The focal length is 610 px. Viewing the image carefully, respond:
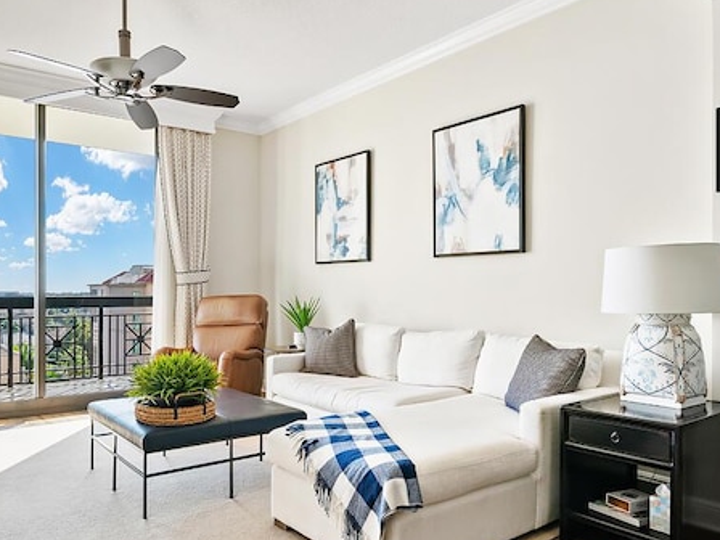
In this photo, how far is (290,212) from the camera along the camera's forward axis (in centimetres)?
622

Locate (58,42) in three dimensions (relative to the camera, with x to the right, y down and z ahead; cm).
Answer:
(-215, -162, 422)

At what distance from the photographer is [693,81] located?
329 centimetres

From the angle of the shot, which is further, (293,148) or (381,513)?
(293,148)

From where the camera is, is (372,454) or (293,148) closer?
(372,454)

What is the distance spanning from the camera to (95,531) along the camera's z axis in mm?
2716

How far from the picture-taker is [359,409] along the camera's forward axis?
3.77m

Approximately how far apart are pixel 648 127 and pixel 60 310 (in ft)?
17.4

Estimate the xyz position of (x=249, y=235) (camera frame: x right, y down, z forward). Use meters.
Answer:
(-1.19, -0.37, 6.53)

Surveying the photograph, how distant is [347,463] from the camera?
2.39 metres

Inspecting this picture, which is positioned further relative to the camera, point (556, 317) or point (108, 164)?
point (108, 164)

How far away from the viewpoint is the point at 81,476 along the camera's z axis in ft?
11.4

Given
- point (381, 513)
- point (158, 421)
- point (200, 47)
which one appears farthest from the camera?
point (200, 47)

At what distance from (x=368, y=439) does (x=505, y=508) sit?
2.17 ft

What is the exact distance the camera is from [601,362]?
133 inches

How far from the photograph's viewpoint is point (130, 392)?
304cm

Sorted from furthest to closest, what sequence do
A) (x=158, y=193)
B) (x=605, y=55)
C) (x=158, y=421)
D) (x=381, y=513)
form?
(x=158, y=193), (x=605, y=55), (x=158, y=421), (x=381, y=513)

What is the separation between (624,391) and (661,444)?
1.36ft

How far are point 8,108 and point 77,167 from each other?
81 cm

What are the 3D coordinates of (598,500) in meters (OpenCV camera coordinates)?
(1.07, 1.05, 2.87)

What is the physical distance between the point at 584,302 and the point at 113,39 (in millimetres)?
3595

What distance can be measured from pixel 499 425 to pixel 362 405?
102 cm

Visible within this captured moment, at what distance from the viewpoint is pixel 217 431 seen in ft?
9.82
